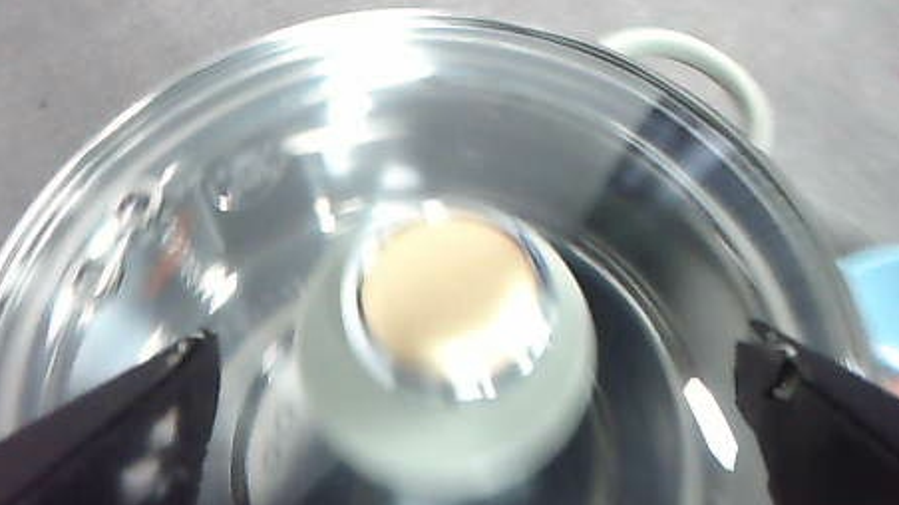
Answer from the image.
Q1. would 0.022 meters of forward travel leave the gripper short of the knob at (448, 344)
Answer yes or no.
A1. yes

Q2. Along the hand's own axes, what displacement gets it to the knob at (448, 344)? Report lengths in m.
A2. left 0.007 meters; down 0.028 meters; forward 0.049 meters

